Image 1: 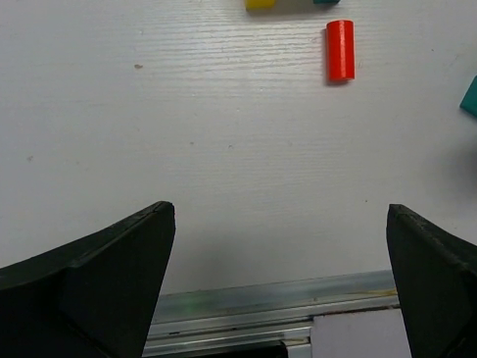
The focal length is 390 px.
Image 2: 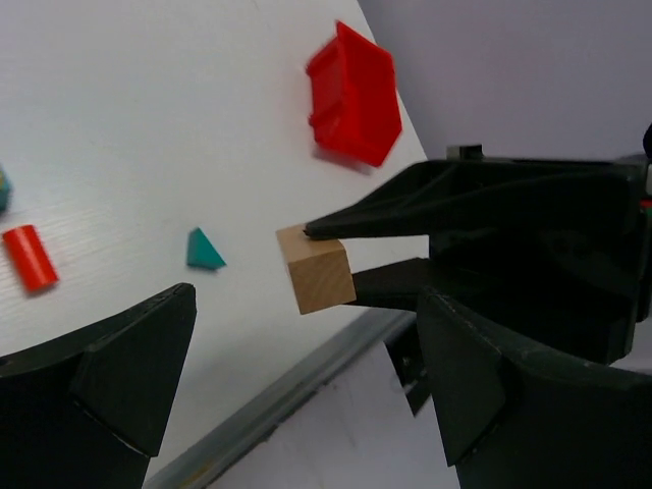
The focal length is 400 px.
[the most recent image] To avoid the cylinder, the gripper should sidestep right.
